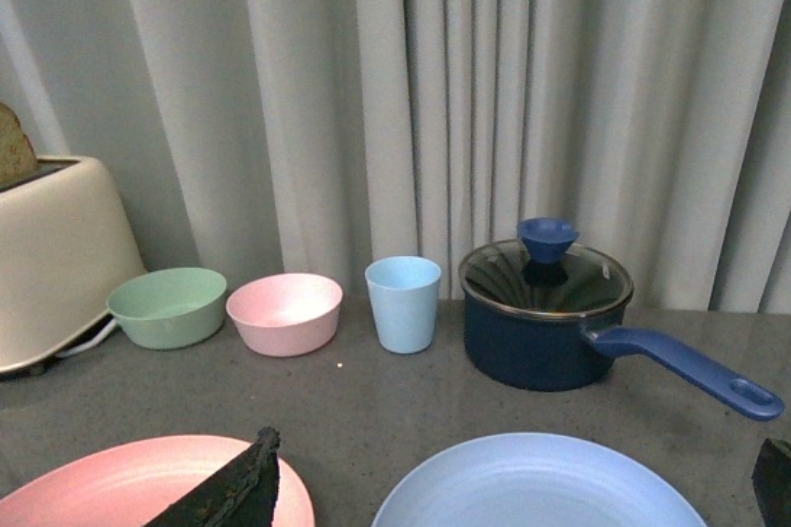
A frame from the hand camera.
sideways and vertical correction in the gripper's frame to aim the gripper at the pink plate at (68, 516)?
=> 284 millimeters to the left and 244 millimeters down
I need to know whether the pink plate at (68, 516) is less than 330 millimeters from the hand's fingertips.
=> no
